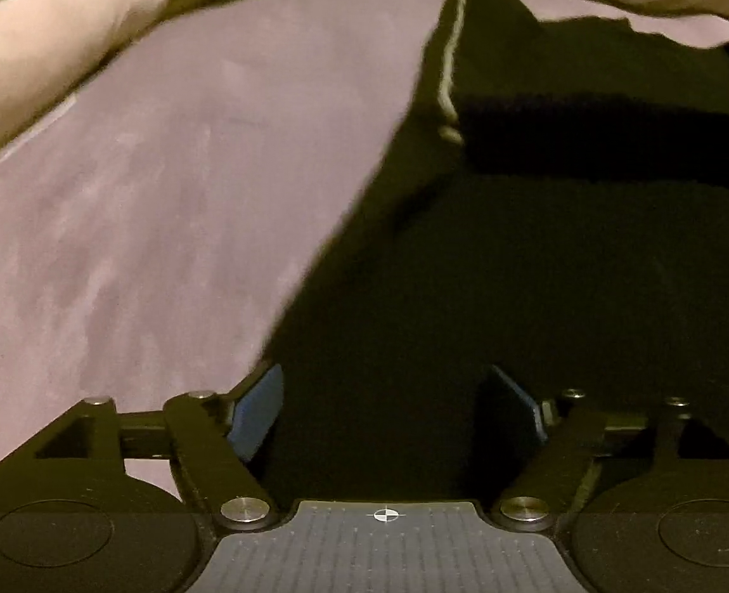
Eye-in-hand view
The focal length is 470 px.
> Who's farther from the camera here, the spot at <72, 212> or the spot at <64, 156>? Reply in plain English.
The spot at <64, 156>, I'd say.
> What is the depth value of the spot at <444, 228>? A rough figure will do. Reply in plain English.
Roughly 206 millimetres from the viewpoint.
> distance from camera to the spot at <380, 411>? A rough figure will do. Reply in plain English.
Around 158 millimetres.
> Checking: how far is the spot at <705, 84> from my camera right now? A rough figure will do. Reply in plain English.
Roughly 295 millimetres.
> Tell me if the spot at <376, 246> is nearer to the camera than 80 millimetres. Return a boolean.
false
